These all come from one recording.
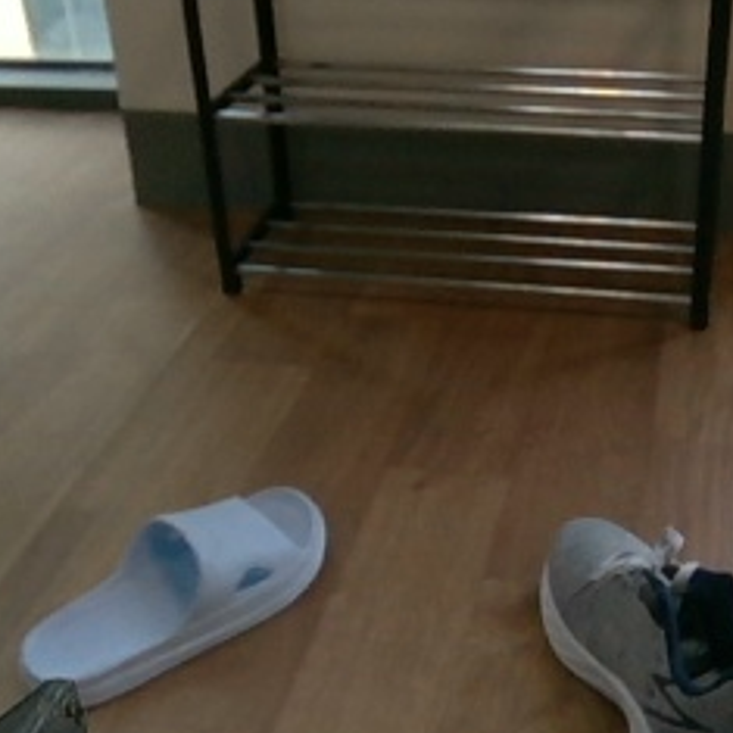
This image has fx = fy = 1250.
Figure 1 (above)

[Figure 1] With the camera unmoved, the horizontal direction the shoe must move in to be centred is left.
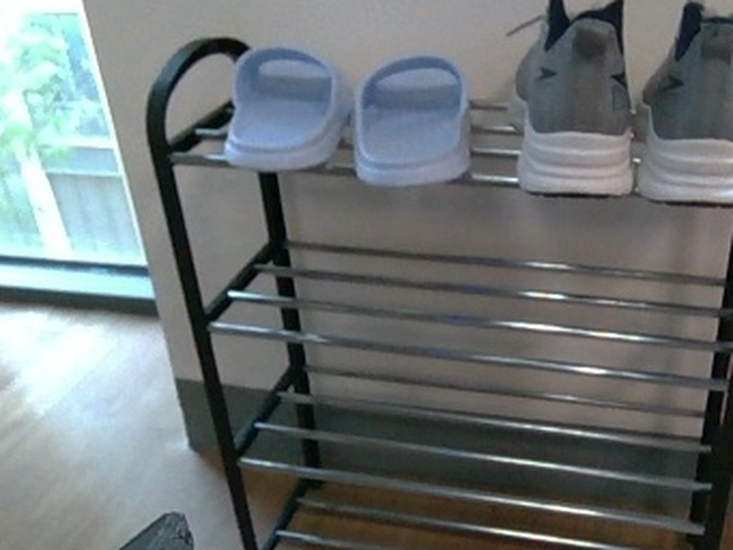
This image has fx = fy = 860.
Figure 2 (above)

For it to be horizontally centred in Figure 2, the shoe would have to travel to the left.
